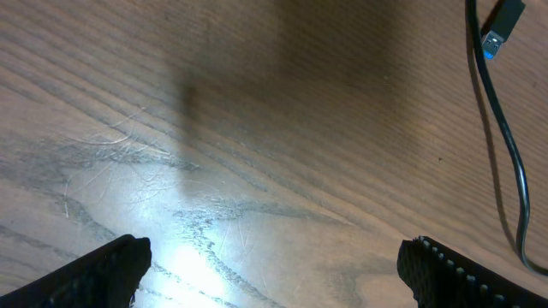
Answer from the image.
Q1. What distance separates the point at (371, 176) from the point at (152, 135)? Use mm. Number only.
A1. 140

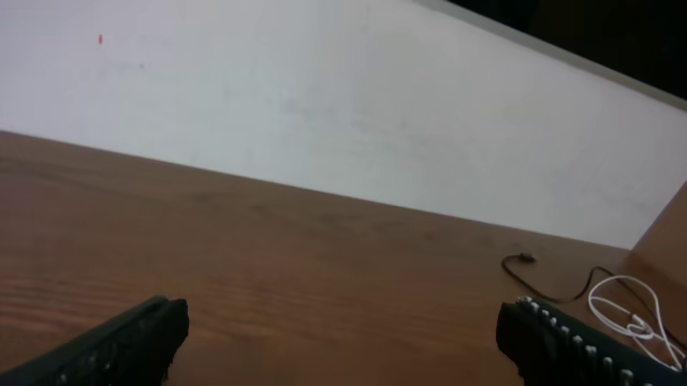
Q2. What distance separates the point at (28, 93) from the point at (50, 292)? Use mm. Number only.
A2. 352

